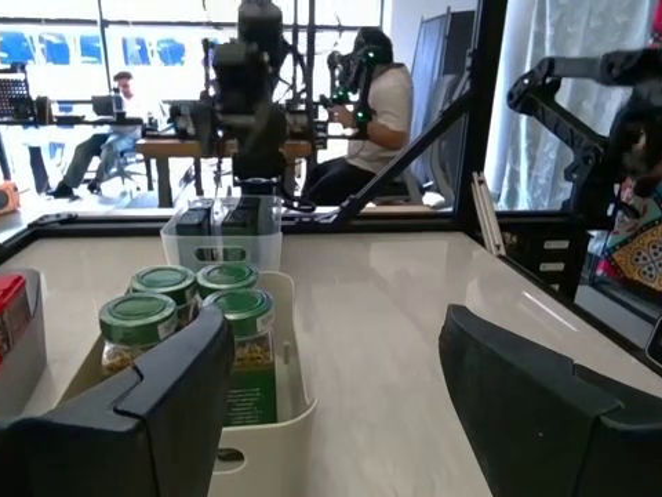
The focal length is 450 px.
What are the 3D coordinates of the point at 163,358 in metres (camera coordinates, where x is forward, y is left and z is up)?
(0.076, 0.029, -0.019)

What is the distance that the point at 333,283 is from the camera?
0.597 meters

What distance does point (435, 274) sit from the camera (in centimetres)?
64.3

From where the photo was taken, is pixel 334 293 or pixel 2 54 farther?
pixel 2 54

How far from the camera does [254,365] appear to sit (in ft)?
0.922

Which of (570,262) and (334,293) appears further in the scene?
(570,262)

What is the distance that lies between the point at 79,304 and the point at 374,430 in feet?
1.246

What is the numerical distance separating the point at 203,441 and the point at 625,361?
0.491 meters

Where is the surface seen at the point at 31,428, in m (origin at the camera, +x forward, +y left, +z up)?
(0.035, 0.025, -0.015)

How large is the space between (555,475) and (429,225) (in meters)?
0.793

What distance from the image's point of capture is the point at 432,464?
316 millimetres

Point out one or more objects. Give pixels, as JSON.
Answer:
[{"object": "seated person", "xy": [379, 104]}, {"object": "jars", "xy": [188, 309]}]

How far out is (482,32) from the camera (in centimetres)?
73.3

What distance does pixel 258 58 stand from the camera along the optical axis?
0.505 metres

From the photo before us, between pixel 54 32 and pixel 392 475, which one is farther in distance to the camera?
pixel 54 32

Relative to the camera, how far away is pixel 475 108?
0.770 m

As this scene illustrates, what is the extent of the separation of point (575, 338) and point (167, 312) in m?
0.428

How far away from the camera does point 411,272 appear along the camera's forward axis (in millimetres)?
646
